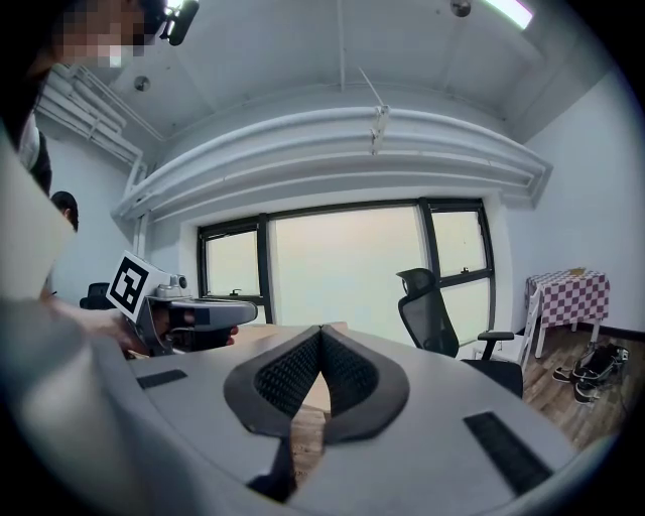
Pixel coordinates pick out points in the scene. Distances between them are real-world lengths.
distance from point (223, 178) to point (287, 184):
0.5 metres
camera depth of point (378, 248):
1.4 metres
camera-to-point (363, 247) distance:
1.4 metres
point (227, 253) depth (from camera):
1.5 metres
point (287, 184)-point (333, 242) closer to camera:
point (287, 184)
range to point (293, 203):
1.3 metres
